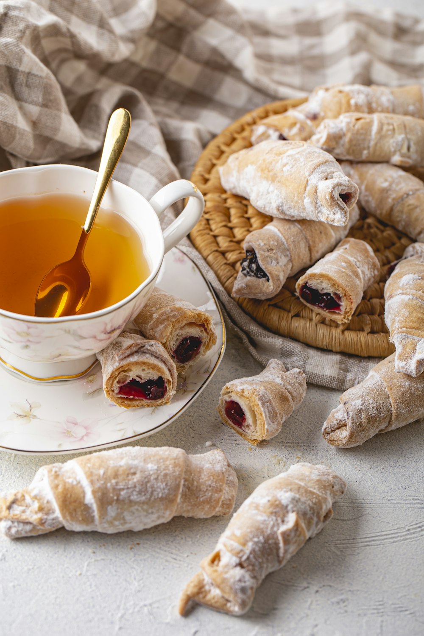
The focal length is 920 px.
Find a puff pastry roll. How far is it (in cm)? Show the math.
Position in the image: (264, 536)
Edge pixels: (182, 614), (329, 469)
Size in the image = sqrt((329 - 182)^2 + (614 - 469)^2) = 206 px
Real size: about 10.1 cm
Depth = focal length * real size / size in the image = 920 * 10.1 / 206 = 45.1 cm
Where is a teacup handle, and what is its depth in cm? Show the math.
Position in the image: (185, 214)
Edge pixels: (165, 253), (182, 179)
Size in the image = sqrt((182 - 165)^2 + (253 - 179)^2) = 76 px
Real size: about 4.3 cm
Depth = focal length * real size / size in the image = 920 * 4.3 / 76 = 52.1 cm
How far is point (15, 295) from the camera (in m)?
0.494
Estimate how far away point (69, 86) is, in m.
0.659
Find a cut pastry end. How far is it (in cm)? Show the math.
Position in the image: (140, 388)
Edge pixels: (105, 387), (174, 389)
Size in the image = sqrt((174 - 105)^2 + (389 - 387)^2) = 69 px
Real size: about 3.7 cm
Depth = focal length * real size / size in the image = 920 * 3.7 / 69 = 49.3 cm
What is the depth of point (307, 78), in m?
0.774
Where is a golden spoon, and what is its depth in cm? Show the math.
Position in the image: (74, 270)
Edge pixels: (53, 316), (126, 110)
Size in the image = sqrt((126 - 53)^2 + (316 - 110)^2) = 219 px
Real size: about 12.0 cm
Depth = focal length * real size / size in the image = 920 * 12.0 / 219 = 50.4 cm
